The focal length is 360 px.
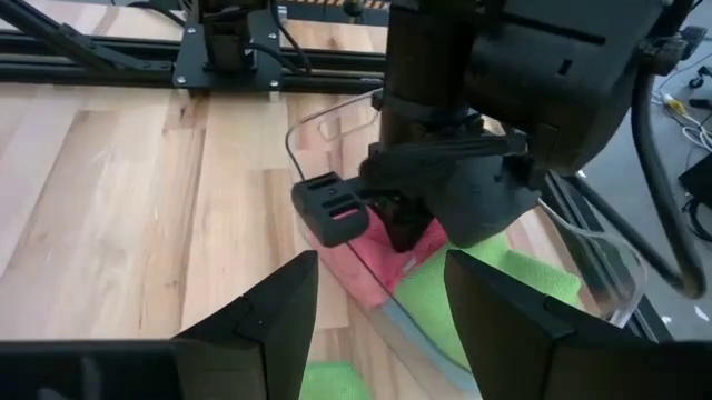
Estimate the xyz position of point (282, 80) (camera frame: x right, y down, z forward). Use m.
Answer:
(-0.087, -0.150, 0.445)

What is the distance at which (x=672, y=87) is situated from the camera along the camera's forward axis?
2.38m

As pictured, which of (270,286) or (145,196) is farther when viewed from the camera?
(145,196)

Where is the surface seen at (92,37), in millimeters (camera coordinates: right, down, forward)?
(-321, -204, 443)

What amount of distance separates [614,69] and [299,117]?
35.3 centimetres

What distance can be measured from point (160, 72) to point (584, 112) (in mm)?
435

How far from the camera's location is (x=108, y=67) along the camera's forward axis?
40.8cm

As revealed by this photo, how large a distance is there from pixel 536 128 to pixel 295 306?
13.8 cm

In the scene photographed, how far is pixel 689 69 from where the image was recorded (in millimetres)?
2537

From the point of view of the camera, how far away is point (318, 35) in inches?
21.98

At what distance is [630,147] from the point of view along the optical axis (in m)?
1.96

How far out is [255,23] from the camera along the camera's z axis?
0.50 metres

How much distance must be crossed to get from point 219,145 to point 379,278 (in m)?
0.23

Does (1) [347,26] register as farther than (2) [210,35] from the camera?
Yes

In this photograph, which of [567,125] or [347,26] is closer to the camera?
[567,125]

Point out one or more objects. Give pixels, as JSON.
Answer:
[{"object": "clear tub", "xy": [437, 330]}]

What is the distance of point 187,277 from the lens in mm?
307

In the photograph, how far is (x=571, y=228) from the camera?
396mm
